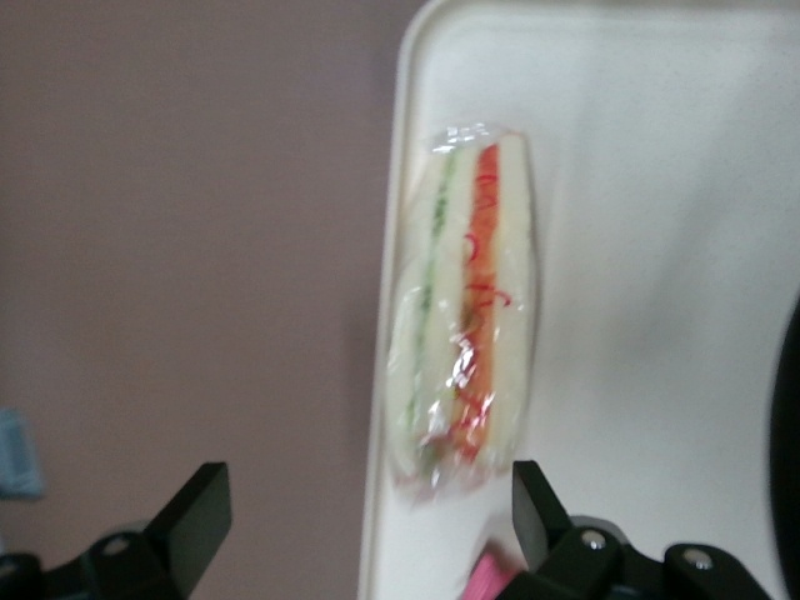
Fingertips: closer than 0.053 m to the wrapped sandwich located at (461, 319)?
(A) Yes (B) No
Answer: (B)
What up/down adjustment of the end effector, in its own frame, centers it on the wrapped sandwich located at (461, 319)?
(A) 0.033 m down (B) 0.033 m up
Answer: (B)
